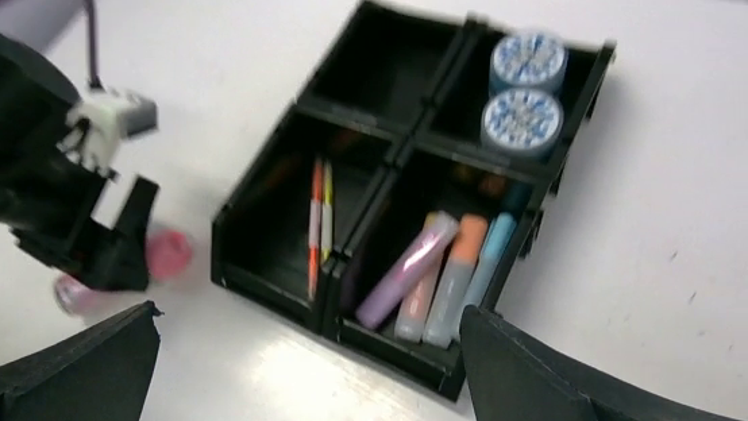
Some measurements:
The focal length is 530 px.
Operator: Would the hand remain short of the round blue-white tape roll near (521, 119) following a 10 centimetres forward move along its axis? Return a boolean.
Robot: true
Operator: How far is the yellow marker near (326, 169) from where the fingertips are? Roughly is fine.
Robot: 40 centimetres
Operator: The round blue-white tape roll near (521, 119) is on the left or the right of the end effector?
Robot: right
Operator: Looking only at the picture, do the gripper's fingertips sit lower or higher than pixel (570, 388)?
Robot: higher
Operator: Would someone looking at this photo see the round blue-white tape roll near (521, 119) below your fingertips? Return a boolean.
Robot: false
